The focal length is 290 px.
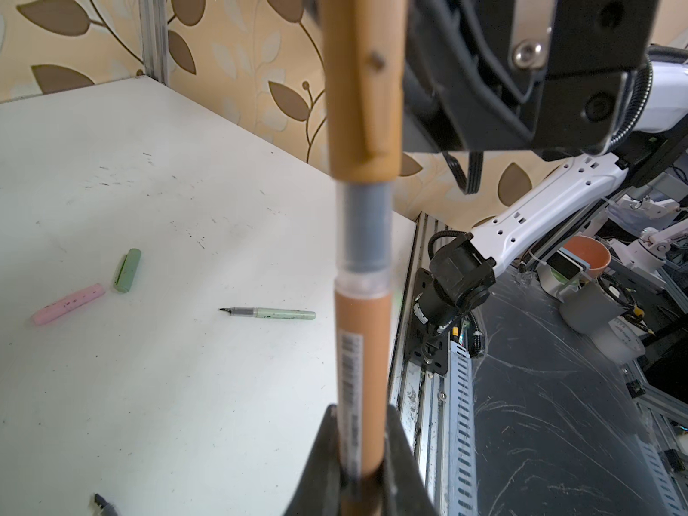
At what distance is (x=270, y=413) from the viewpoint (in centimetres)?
32.1

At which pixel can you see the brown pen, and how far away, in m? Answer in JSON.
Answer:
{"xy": [362, 357], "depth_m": 0.056}

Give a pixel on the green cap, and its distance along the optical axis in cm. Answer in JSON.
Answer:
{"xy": [128, 270], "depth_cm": 36.6}

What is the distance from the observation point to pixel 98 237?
390mm

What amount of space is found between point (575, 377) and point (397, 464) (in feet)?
2.126

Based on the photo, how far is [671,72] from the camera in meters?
0.256

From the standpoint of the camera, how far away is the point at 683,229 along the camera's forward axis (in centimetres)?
85.1

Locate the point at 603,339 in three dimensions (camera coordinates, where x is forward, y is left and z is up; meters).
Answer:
(0.598, -0.572, -0.169)

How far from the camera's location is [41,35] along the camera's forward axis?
51.7cm

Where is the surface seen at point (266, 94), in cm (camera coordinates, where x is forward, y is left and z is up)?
(69.6, 18.1, 36.3)

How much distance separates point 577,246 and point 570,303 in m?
0.186

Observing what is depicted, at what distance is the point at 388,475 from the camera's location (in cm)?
6.5

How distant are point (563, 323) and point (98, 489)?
79.4cm

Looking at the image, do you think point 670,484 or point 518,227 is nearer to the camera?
point 518,227

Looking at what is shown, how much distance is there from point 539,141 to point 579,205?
360 mm

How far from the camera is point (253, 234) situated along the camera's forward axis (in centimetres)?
48.2

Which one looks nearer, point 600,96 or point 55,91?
point 600,96

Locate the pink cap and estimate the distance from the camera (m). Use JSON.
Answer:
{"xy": [69, 303], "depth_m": 0.321}

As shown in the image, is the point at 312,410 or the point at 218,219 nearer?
the point at 312,410

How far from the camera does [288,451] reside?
0.996ft
